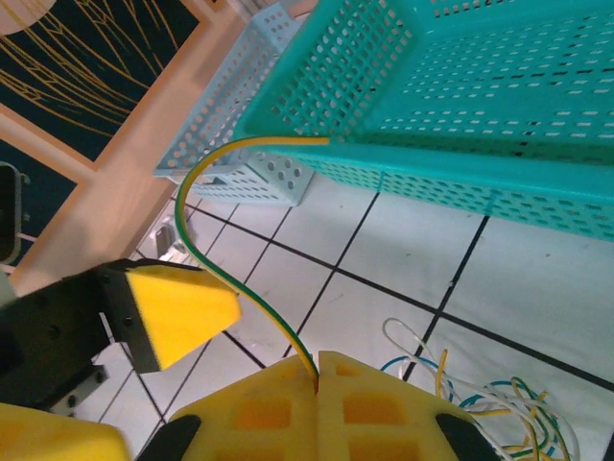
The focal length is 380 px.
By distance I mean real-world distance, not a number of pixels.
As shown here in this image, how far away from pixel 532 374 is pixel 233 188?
0.317 m

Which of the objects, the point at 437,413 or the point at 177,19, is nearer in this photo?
the point at 437,413

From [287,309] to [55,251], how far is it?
0.482 meters

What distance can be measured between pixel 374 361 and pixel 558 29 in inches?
11.45

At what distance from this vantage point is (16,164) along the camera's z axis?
1.825ft

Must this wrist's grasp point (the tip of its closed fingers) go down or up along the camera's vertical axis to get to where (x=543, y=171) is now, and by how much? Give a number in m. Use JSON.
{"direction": "up", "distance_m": 0.057}

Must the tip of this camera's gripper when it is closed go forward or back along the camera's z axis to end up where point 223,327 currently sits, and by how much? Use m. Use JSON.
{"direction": "forward", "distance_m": 0.100}

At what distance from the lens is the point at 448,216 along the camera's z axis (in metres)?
0.275

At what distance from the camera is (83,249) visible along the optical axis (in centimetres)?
63.4

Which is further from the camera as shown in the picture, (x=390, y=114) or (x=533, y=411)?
(x=390, y=114)

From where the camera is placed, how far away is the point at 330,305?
30.2 centimetres

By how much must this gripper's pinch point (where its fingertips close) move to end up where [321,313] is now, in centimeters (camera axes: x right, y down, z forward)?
(1.0, 2.9, 21.1)

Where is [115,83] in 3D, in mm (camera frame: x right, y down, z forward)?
(-310, -245, 608)

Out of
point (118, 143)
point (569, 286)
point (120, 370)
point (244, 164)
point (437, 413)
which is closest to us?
point (437, 413)

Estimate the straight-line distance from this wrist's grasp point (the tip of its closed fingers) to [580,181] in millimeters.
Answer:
108

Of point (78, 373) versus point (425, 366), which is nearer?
point (78, 373)

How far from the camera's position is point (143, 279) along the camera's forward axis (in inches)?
7.54

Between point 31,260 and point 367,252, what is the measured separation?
22.17 inches

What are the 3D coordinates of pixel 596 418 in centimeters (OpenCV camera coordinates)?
(13.3, 8.4, 17.2)

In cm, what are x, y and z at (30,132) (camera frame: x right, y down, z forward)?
(-41.0, -15.2, 55.6)

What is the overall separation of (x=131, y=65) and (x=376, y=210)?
0.522 meters

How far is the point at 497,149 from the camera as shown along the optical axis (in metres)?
0.275

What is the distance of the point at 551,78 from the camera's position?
275mm

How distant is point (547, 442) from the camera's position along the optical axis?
17.7cm

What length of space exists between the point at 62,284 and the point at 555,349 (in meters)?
0.249

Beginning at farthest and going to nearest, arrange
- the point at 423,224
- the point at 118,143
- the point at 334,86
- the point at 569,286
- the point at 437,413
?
1. the point at 118,143
2. the point at 334,86
3. the point at 423,224
4. the point at 569,286
5. the point at 437,413

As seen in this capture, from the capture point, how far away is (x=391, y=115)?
1.204ft
